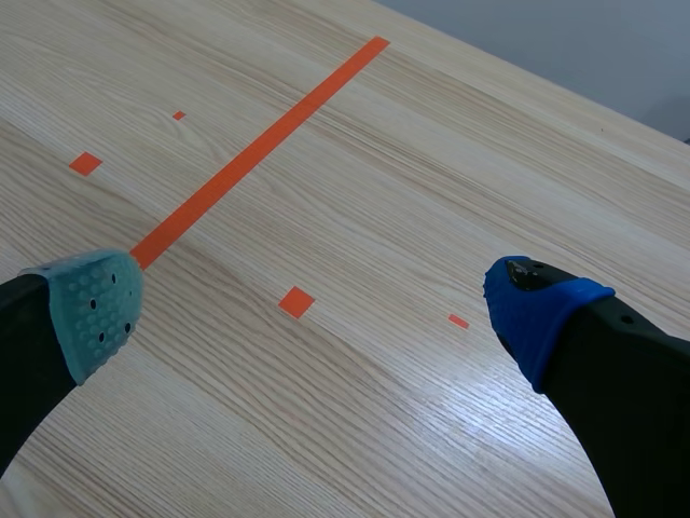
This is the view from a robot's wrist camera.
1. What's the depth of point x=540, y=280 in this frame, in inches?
about 3.6 in
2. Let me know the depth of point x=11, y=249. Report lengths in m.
about 0.300 m
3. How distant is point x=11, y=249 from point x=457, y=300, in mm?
about 331 mm
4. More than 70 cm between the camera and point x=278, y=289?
no
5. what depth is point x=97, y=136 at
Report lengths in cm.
about 36.2 cm
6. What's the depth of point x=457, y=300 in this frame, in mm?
about 326 mm
